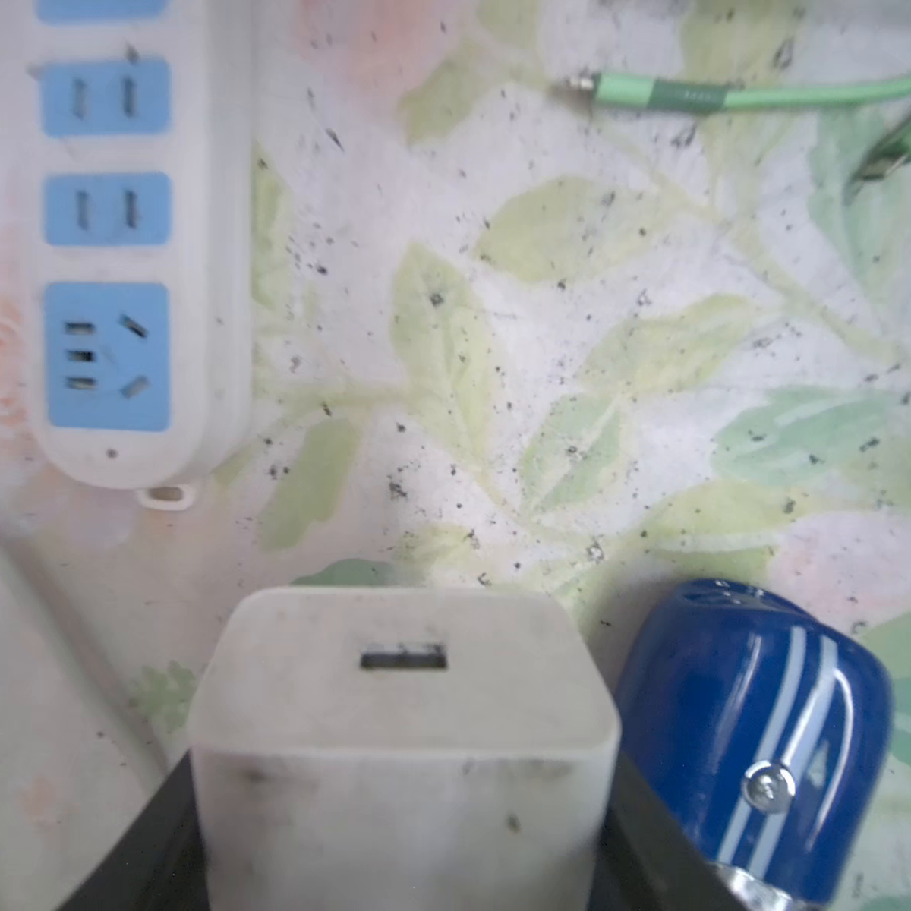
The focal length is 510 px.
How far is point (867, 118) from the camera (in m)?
0.128
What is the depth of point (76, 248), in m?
0.132
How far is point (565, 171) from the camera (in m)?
0.140
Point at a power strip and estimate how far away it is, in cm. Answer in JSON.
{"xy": [140, 390], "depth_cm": 13.2}
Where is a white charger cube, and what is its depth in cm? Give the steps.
Position in the image: (402, 723)
Edges: (190, 749), (616, 749)
Apparent size = 616 - 190 = 426 px
Physical size: about 5.5 cm
Distance = focal length * physical size / apparent size = 510 * 5.5 / 426 = 6.6 cm
